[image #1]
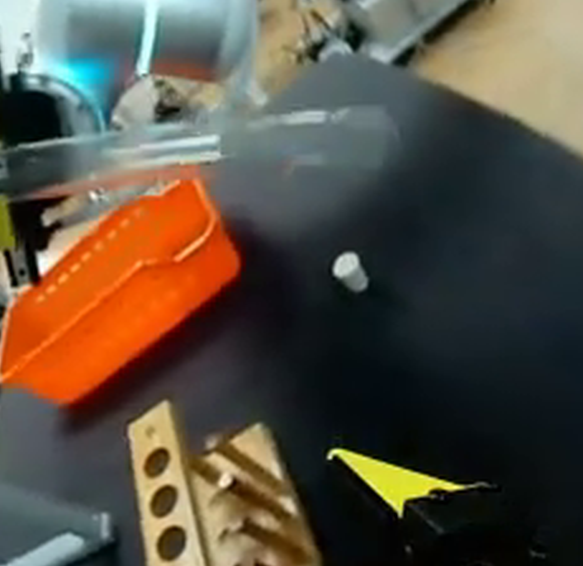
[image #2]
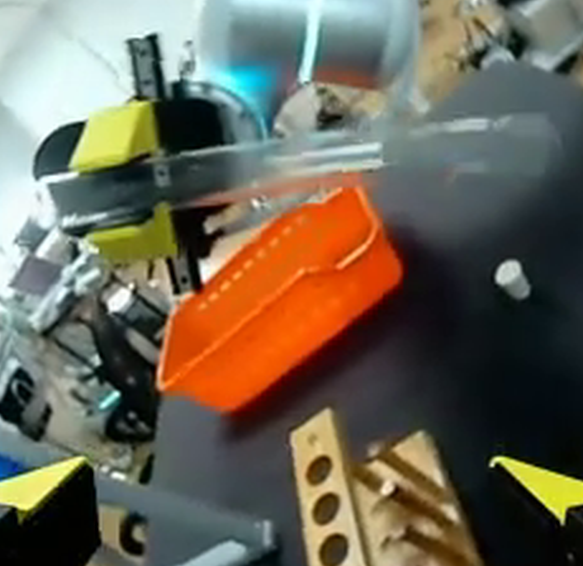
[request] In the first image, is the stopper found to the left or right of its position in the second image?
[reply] left
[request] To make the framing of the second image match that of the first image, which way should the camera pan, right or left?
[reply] right
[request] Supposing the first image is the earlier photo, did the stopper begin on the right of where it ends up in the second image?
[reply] no
